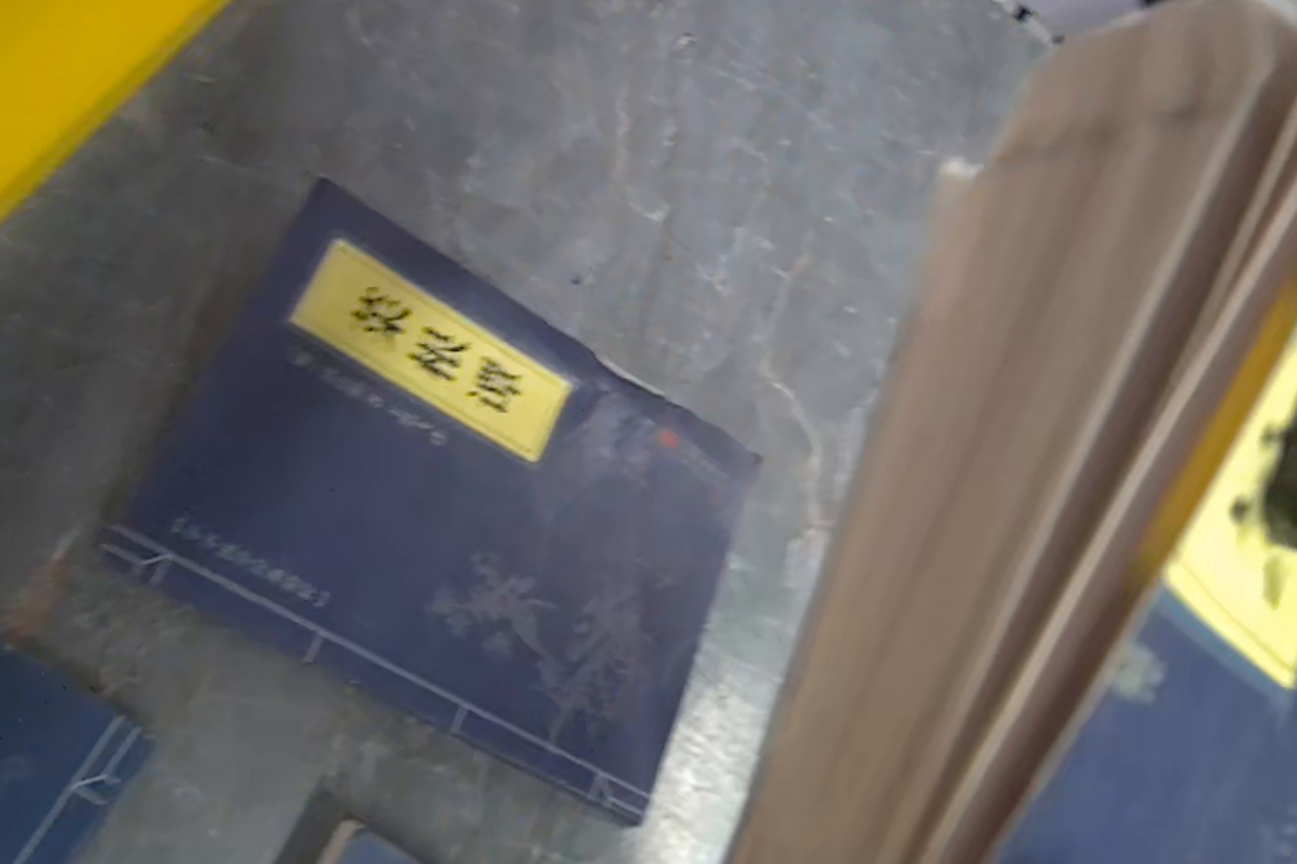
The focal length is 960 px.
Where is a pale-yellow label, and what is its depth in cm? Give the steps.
Location: (367, 313)
Opposite edges: (312, 277), (555, 424)
Size in pixels = √((555 − 312)² + (424 − 277)²) = 284 px
Actual size ≈ 9.6 cm
Depth = focal length × actual size ÷ size in pixels = 960 × 9.6 ÷ 284 = 32.5 cm
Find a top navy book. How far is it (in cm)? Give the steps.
Location: (424, 499)
Opposite edges: (210, 363), (694, 653)
Size in pixels = √((694 − 210)² + (653 − 363)²) = 564 px
Actual size ≈ 18.9 cm
Depth = focal length × actual size ÷ size in pixels = 960 × 18.9 ÷ 564 = 32.2 cm
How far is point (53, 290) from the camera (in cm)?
31.4
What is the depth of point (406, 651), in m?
0.306
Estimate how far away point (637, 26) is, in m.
0.446
